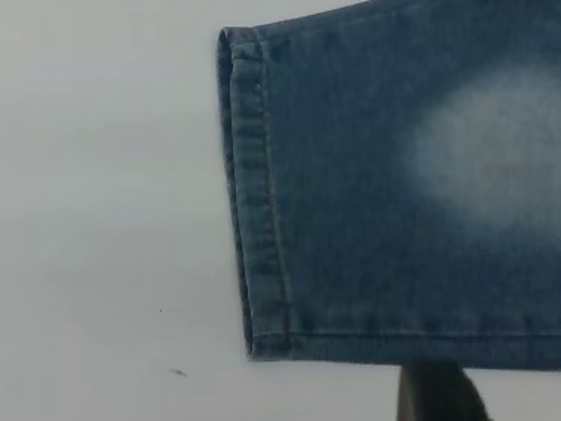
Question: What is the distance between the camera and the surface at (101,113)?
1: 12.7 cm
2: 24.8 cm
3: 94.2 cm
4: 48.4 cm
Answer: 4

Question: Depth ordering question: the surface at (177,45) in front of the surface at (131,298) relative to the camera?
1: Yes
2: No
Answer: 2

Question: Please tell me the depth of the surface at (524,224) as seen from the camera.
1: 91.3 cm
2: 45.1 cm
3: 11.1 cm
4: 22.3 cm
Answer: 2

